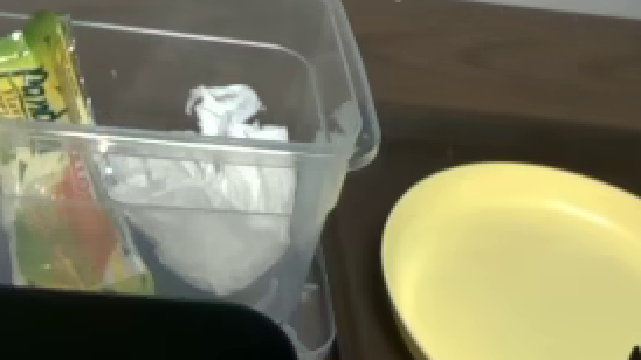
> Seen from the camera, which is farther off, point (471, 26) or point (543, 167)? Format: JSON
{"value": "point (471, 26)"}
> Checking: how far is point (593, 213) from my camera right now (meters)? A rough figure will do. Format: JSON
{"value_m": 0.41}
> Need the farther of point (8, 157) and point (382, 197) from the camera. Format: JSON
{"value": "point (382, 197)"}
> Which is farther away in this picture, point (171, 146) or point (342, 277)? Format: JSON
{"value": "point (342, 277)"}
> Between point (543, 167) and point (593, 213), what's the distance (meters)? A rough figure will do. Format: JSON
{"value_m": 0.05}
